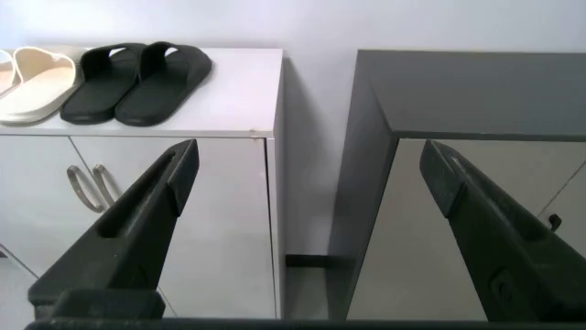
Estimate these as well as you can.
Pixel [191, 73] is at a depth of 21 in.
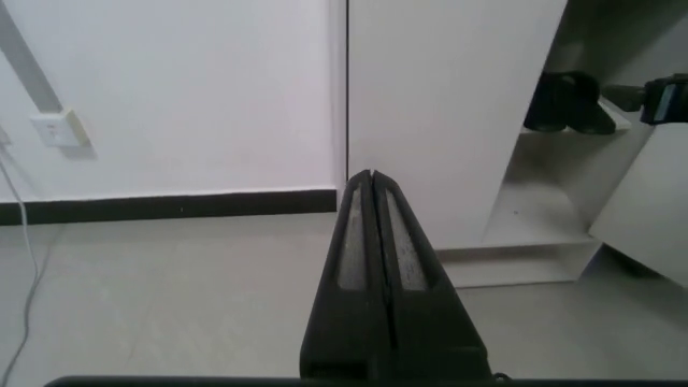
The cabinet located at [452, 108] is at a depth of 15 in.
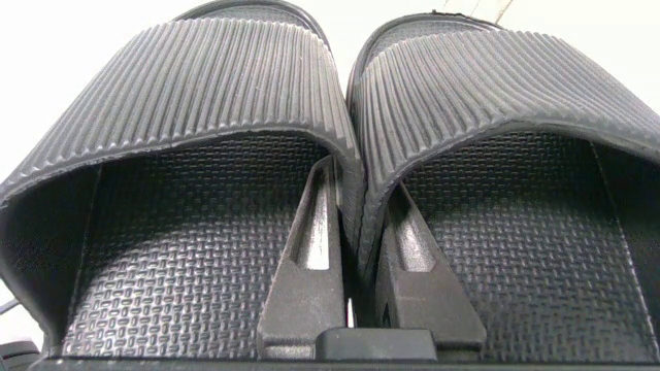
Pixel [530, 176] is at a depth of 5 in.
